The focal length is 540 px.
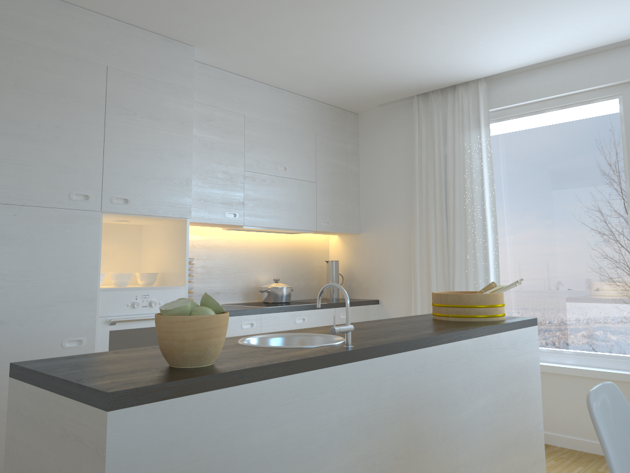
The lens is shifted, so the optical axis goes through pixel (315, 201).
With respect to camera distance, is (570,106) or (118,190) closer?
(118,190)

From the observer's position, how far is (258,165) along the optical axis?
4238 mm

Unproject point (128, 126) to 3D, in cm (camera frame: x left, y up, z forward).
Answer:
(111, 45, 324)

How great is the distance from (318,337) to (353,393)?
0.45 m

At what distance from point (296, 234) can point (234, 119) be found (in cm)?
137

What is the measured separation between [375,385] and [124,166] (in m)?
2.06

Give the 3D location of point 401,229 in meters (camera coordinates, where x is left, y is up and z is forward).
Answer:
(-0.76, -0.24, 4.78)

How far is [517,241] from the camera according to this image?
4160 millimetres

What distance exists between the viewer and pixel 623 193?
12.1 feet

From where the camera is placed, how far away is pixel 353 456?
1735 millimetres

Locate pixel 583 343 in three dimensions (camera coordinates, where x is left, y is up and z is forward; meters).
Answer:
(-1.87, -0.98, 3.78)

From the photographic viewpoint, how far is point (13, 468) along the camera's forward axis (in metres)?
1.49

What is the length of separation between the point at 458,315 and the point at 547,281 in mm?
1561

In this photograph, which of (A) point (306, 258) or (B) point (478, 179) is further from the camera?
(A) point (306, 258)

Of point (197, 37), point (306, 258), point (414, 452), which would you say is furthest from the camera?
point (306, 258)

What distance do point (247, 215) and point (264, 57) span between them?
1.16 metres

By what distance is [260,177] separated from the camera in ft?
13.9

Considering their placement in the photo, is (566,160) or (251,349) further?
(566,160)

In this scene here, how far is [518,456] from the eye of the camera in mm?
2598

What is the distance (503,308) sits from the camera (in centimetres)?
283

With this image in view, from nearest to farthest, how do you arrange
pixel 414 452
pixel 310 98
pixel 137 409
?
pixel 137 409 < pixel 414 452 < pixel 310 98

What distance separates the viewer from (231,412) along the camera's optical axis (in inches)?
55.3

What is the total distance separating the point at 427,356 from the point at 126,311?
1844 mm
